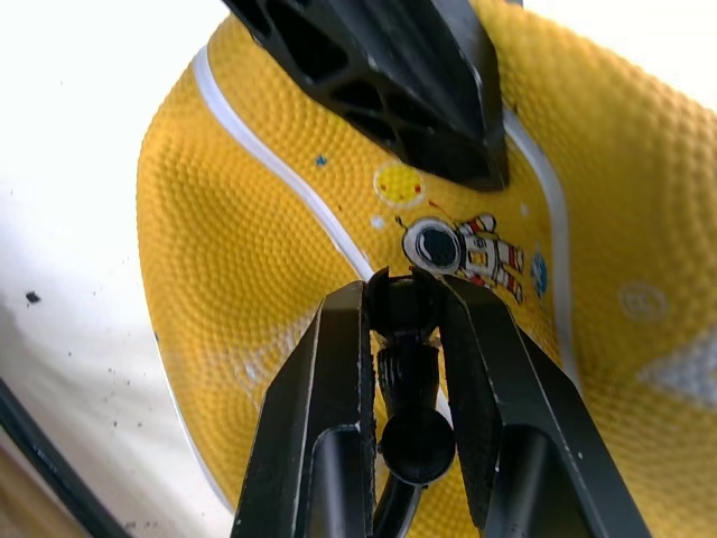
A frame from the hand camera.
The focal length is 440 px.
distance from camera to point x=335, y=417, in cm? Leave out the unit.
6.2
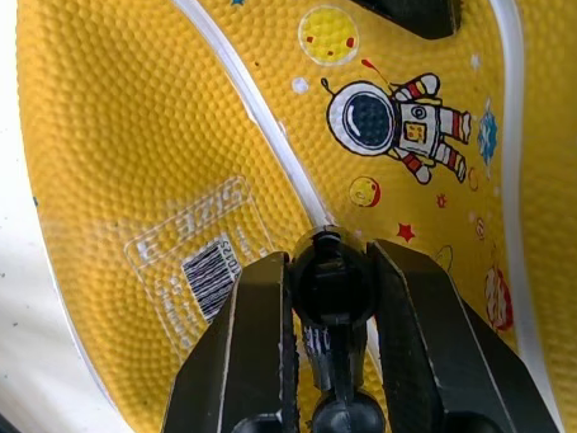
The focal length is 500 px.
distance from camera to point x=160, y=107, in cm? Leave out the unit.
11.0
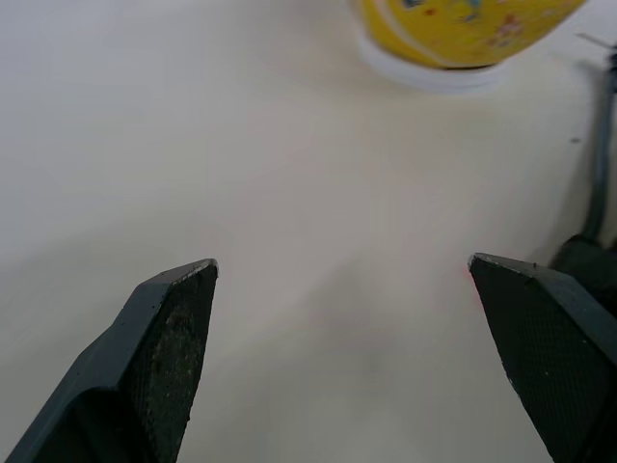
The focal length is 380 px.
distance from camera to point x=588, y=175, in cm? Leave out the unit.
21.4
